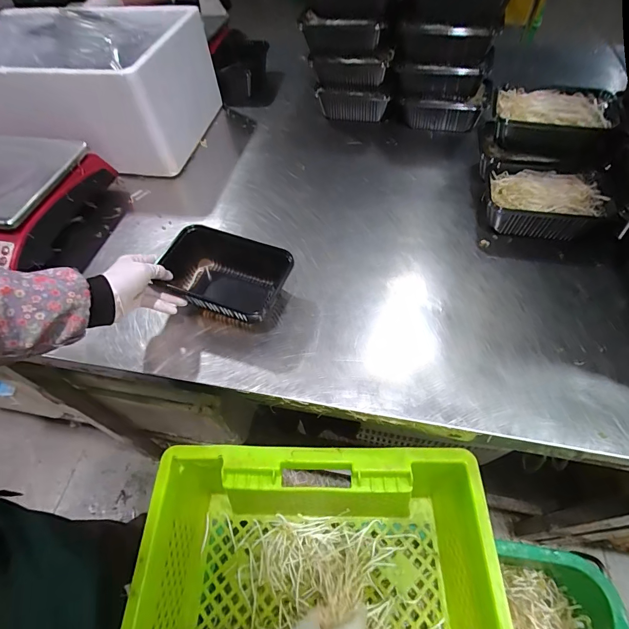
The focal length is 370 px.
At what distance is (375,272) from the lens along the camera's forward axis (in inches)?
23.38

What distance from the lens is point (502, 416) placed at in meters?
0.449

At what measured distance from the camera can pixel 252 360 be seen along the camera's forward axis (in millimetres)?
516

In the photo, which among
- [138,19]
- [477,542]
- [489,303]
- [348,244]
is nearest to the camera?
[477,542]

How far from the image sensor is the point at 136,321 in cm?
55.1

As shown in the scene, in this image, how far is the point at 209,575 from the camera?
55.9 centimetres

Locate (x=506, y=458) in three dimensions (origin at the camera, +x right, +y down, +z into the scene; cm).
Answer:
(48.7, 36.7, 94.8)

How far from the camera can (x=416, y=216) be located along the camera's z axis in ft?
2.173

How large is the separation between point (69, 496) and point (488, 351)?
1.359 m

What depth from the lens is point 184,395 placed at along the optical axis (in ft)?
2.480

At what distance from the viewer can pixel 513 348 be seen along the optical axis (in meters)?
0.501

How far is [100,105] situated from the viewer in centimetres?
65.5

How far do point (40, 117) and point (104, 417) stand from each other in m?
0.695

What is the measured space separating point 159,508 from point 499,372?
0.464m

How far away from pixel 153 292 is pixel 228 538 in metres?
0.396

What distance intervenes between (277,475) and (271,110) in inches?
32.61

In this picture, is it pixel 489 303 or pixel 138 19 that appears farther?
pixel 138 19

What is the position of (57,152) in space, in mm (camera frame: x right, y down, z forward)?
(-442, -278, 641)

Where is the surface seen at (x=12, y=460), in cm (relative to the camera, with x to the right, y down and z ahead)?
(-102.1, 49.3, 125.8)

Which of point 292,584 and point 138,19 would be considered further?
point 138,19

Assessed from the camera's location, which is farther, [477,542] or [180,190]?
[180,190]

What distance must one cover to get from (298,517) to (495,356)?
1.269ft

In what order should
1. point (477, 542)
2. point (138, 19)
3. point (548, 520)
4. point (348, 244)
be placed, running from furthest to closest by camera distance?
point (548, 520)
point (138, 19)
point (348, 244)
point (477, 542)
